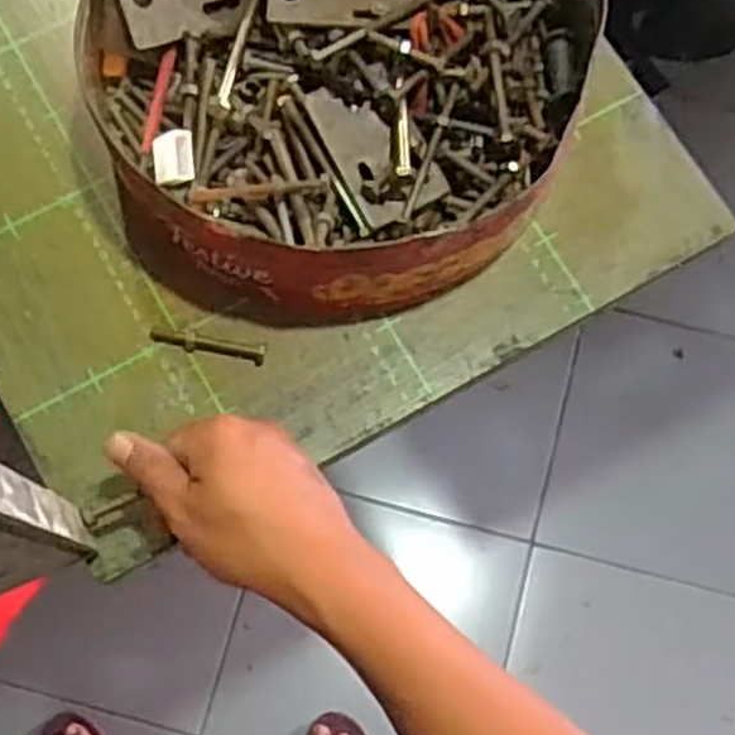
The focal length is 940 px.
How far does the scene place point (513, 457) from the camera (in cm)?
142.0

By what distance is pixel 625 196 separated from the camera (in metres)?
0.547

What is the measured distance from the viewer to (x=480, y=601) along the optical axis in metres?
1.391

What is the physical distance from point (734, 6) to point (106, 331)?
1.372 feet

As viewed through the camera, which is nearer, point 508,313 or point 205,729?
point 508,313

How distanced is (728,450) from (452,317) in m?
1.087

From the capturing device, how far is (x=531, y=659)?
1.348m

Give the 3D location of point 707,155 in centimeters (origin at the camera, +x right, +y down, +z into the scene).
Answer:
(51.3, -31.4, 149.4)

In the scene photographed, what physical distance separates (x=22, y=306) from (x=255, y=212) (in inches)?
5.36

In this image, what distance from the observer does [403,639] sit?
37.5 centimetres

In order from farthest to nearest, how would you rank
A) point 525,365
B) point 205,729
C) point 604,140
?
point 525,365 > point 205,729 > point 604,140

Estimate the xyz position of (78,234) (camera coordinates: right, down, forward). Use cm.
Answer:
(-15.9, -7.2, 52.3)

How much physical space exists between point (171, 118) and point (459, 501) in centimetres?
95.2

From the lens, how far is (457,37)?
1.768ft

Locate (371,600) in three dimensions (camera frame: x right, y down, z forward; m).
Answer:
(0.002, 0.097, 0.383)

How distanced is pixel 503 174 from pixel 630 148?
0.291 feet

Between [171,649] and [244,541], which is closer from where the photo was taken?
[244,541]

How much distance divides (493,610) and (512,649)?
6.3cm

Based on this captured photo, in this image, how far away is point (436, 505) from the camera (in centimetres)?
139.0

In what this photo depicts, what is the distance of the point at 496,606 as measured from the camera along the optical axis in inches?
54.08

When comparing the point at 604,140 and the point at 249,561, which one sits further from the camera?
the point at 604,140

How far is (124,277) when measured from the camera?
516 millimetres

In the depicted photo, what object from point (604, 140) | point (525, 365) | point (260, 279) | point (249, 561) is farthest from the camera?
point (525, 365)
